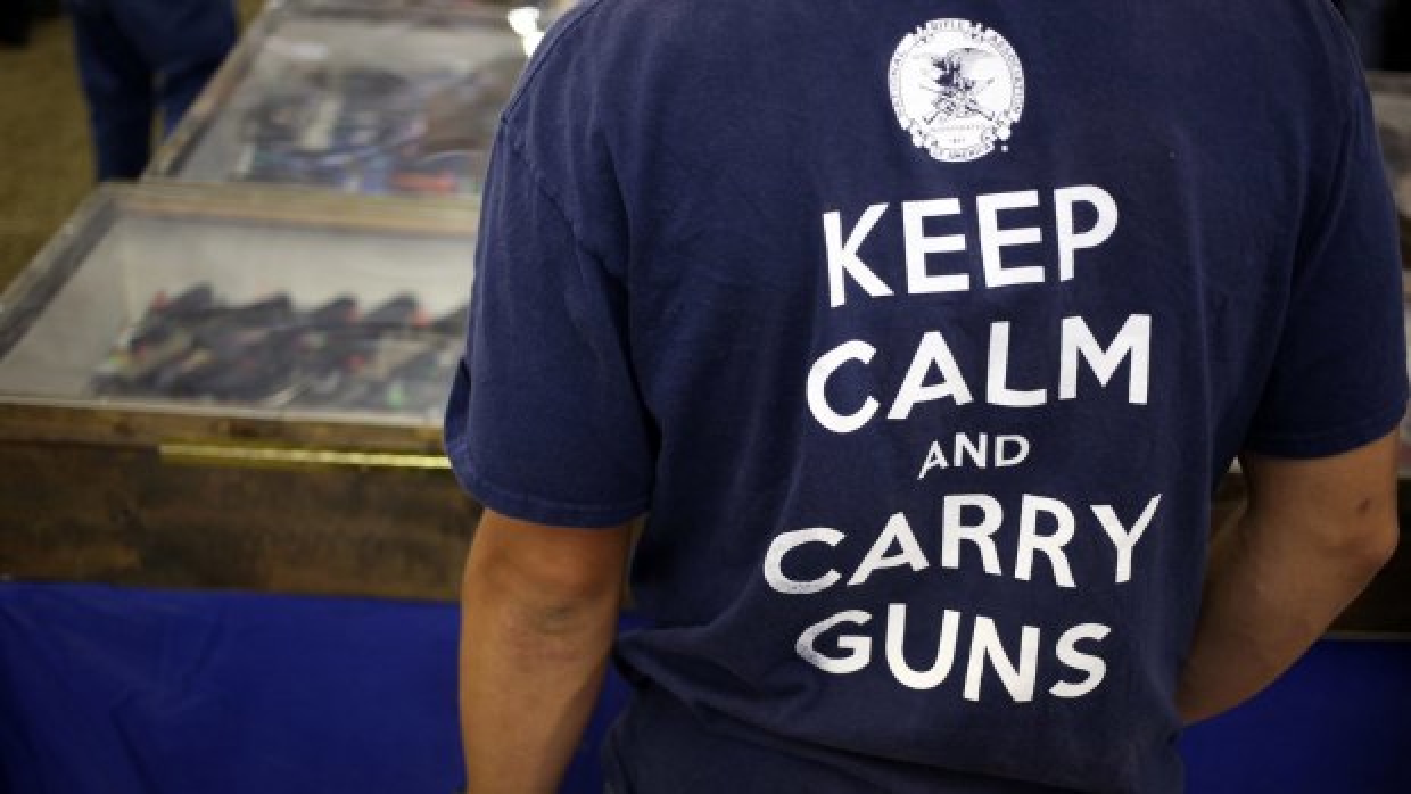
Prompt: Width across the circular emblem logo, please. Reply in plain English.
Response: Around 2.8in, I'd say.

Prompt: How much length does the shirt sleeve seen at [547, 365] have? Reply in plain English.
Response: I'd put the shirt sleeve seen at [547, 365] at 8.6in.

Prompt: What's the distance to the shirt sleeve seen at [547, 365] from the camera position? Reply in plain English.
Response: Roughly 47.7in.

